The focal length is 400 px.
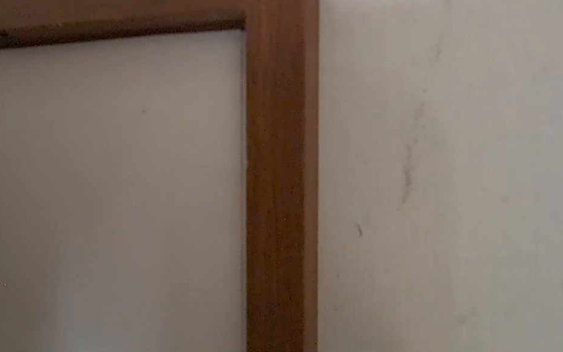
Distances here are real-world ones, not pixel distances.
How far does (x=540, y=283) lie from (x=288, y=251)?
61mm

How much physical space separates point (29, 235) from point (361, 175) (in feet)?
0.358

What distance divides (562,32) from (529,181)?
0.033 metres

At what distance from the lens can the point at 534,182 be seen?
0.305 feet

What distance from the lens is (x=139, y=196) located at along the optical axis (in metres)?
0.124

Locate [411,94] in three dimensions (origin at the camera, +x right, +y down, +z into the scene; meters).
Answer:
(0.034, -0.019, 0.102)

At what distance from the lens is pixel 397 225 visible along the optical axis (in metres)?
0.102

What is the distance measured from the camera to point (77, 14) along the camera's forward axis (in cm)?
11.6

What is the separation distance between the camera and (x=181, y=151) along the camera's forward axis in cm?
12.0

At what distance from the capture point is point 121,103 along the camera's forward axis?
126 millimetres

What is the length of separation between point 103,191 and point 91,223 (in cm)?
1.0

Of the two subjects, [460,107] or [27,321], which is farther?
[27,321]

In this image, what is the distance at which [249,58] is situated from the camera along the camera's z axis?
10.1 cm

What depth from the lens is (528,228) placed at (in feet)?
0.306

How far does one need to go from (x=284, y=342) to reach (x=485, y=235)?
5.6 centimetres

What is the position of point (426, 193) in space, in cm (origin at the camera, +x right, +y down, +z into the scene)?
(3.7, 0.4, 10.0)

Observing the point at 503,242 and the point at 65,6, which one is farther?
the point at 65,6

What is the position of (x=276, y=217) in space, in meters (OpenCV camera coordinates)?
(-0.001, 0.010, 0.099)

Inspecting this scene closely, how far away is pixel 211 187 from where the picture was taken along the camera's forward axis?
0.118m

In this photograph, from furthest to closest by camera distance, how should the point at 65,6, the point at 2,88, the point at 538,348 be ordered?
the point at 2,88
the point at 65,6
the point at 538,348

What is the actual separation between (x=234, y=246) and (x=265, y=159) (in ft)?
0.096

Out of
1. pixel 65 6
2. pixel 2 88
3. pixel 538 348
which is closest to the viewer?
pixel 538 348
